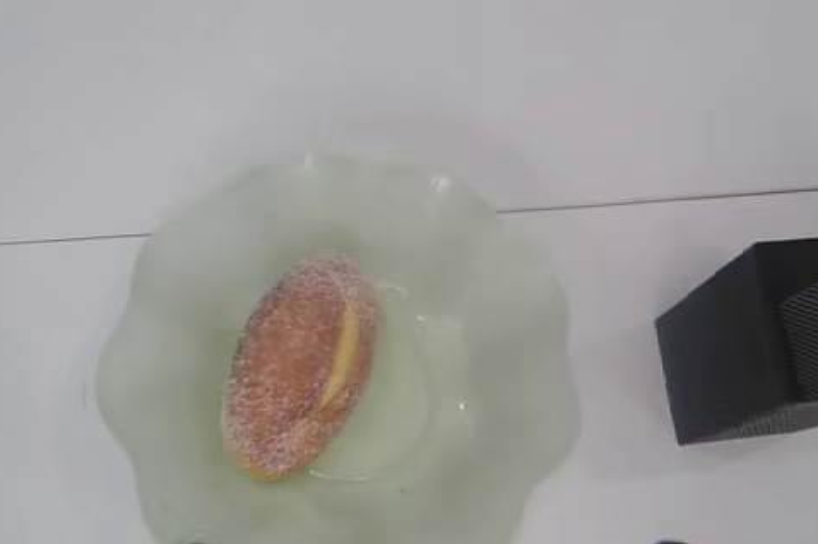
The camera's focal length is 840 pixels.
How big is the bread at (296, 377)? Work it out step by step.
True size ≈ 12.0 cm
Edge pixels: (256, 478), (344, 257)
Size in the image = √((344 − 256)² + (478 − 257)²) = 238 px
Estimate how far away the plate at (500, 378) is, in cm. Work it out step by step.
True size ≈ 21.5 cm
Edge pixels: (133, 277), (545, 478)
Size in the image = √((545 − 133)² + (478 − 277)²) = 458 px
Distance = focal length × true size / size in the image = 840 × 21.5 / 458 = 39.4 cm
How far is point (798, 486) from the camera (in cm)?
45.8
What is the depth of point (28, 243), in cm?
44.4
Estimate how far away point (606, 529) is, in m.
0.442
